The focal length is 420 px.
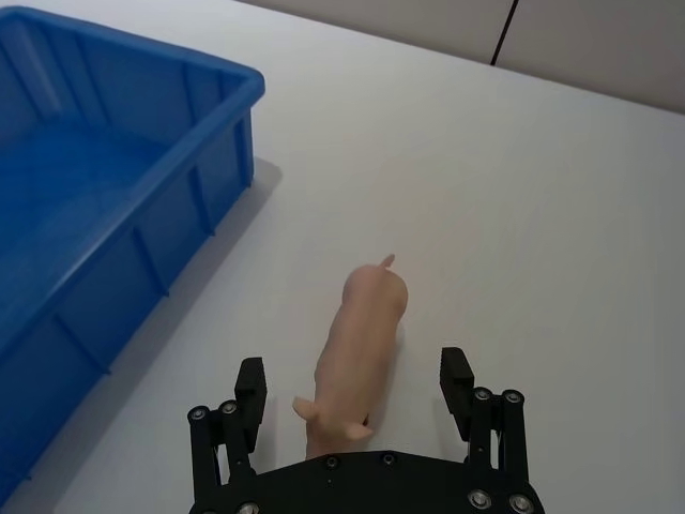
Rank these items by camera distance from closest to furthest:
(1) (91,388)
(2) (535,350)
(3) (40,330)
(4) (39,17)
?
(3) (40,330) → (1) (91,388) → (2) (535,350) → (4) (39,17)

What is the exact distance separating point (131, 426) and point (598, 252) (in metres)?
0.287

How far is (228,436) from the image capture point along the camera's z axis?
0.458ft

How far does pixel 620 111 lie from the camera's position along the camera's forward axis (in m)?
0.398

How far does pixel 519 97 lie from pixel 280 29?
250 mm

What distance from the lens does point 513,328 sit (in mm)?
229

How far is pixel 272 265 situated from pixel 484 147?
0.672 ft

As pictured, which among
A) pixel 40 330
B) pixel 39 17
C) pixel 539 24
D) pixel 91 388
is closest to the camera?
pixel 40 330

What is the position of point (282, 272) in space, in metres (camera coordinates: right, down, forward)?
(-0.032, 0.008, 0.236)

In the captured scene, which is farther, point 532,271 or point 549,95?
point 549,95

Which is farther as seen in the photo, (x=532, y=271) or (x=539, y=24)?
(x=539, y=24)

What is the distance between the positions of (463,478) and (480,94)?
1.198 feet

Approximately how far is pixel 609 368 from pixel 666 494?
58 mm

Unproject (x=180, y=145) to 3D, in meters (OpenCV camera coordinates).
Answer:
(-0.073, -0.051, 0.192)

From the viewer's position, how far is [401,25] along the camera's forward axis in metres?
0.438

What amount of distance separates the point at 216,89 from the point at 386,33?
27.6cm

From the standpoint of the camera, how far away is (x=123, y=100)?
278 mm

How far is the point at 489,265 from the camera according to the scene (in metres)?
0.257

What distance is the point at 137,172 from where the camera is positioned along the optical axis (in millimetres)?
276

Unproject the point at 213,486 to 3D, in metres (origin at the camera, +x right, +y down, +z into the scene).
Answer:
(-0.037, 0.067, 0.123)

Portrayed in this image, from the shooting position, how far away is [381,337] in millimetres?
167

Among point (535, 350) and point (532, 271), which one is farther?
point (532, 271)

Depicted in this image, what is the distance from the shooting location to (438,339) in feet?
0.721
